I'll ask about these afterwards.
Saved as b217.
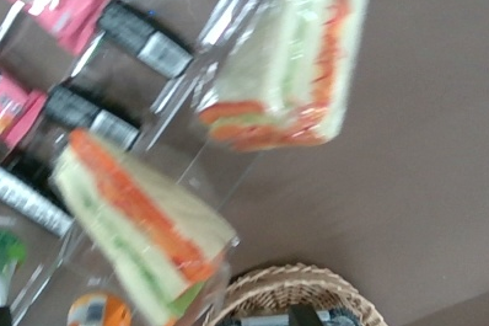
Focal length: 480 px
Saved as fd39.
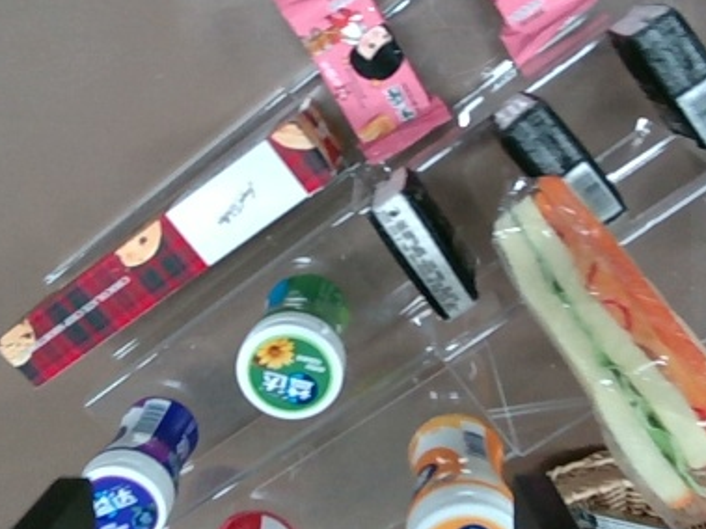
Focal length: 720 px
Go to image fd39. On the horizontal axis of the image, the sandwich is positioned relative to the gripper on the right.
